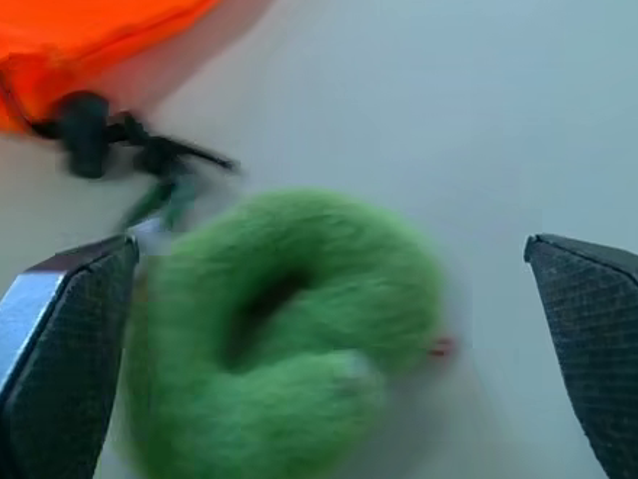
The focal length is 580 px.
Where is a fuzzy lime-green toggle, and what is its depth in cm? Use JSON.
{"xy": [287, 376], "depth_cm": 9.3}
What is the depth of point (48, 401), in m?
0.07
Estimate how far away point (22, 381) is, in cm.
6.1
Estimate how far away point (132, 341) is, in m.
0.10
